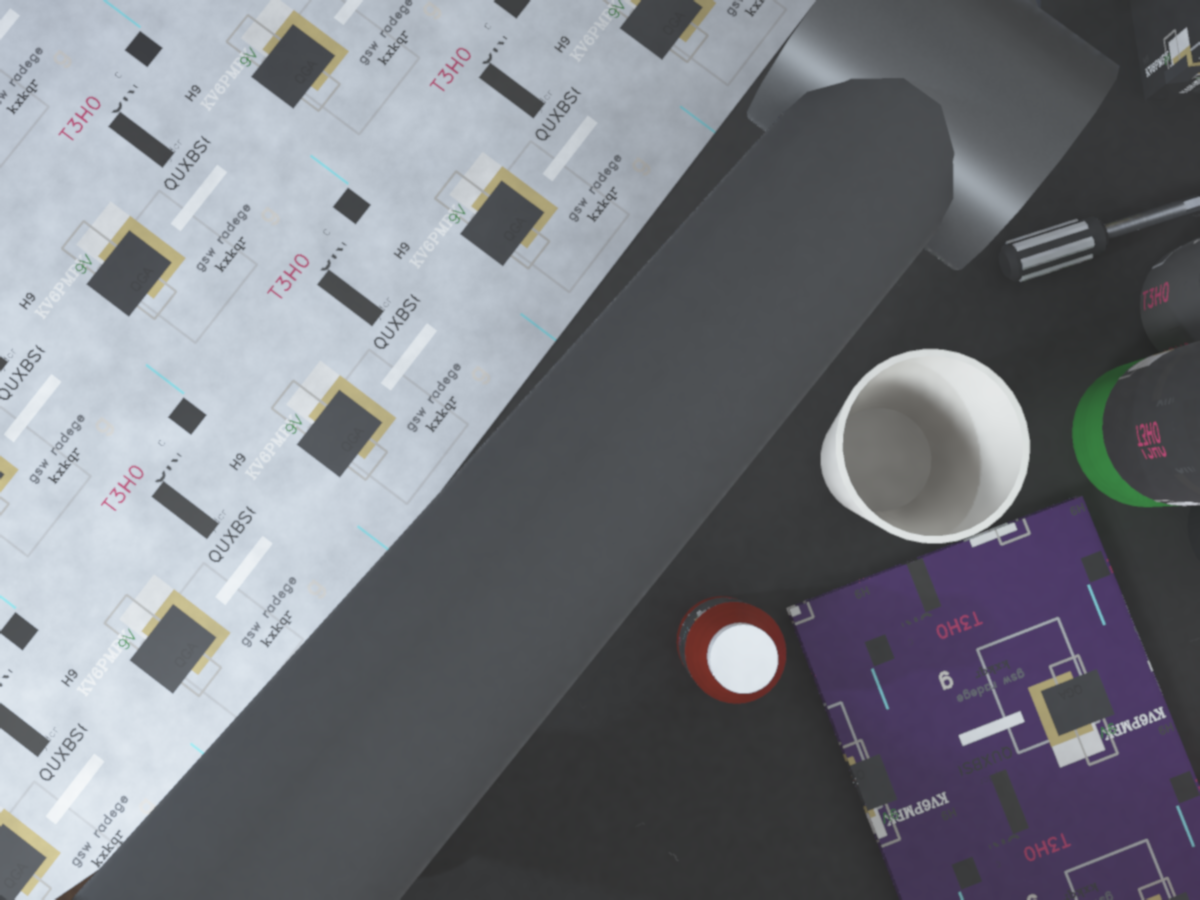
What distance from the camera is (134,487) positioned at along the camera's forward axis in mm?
1325

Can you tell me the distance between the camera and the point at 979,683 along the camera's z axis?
0.665 metres

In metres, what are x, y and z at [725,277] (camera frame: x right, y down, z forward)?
(0.031, -0.042, 0.321)

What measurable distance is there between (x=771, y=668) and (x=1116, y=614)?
0.680ft

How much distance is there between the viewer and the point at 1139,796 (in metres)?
0.662

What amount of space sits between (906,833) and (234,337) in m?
0.911

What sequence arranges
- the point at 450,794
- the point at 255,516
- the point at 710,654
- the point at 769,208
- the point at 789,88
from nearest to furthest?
the point at 450,794, the point at 769,208, the point at 789,88, the point at 710,654, the point at 255,516

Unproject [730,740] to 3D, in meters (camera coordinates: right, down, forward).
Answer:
(0.067, 0.150, 0.674)

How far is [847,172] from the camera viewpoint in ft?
1.101

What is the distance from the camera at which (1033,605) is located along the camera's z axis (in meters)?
0.668

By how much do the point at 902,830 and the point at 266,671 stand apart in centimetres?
81.6

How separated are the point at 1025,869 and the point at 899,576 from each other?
0.523 feet

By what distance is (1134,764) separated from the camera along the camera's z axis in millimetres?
663

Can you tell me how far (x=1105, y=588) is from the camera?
66.9cm

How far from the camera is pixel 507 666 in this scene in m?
0.288

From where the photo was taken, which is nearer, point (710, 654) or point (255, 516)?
point (710, 654)
